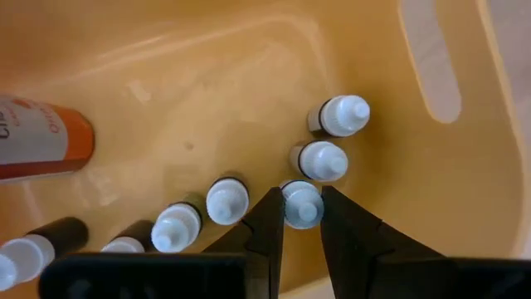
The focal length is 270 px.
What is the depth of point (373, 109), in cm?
12.7
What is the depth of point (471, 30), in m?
0.078
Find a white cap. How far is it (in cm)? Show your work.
Position in the image: (26, 252)
Edges: (15, 239), (31, 279)
Size in the image = √((31 − 15)² + (279 − 239)²) = 43 px
True size ≈ 1.7 cm
Depth = focal length × true size / size in the image = 270 × 1.7 / 43 = 10.7 cm
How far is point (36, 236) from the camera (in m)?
0.108
